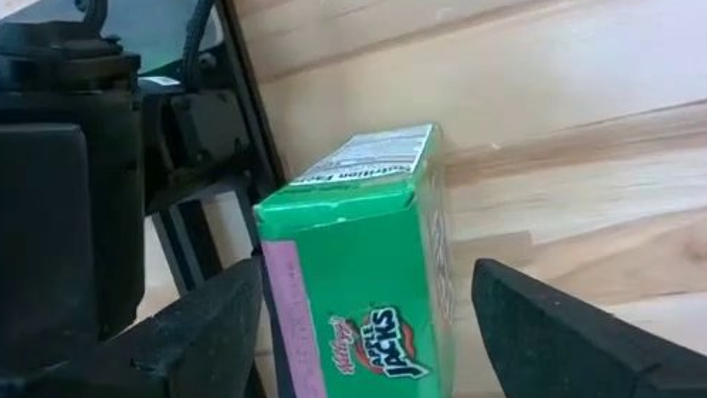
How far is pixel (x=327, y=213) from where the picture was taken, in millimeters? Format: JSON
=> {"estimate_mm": 109}
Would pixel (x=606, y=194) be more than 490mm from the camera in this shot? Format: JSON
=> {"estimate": false}
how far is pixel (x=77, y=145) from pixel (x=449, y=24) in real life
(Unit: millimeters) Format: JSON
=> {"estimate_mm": 162}
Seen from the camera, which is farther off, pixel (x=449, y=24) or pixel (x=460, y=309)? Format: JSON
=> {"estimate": "pixel (x=460, y=309)"}
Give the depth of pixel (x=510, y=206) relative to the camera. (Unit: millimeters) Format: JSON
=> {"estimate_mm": 224}
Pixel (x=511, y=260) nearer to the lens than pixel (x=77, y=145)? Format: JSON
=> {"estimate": false}
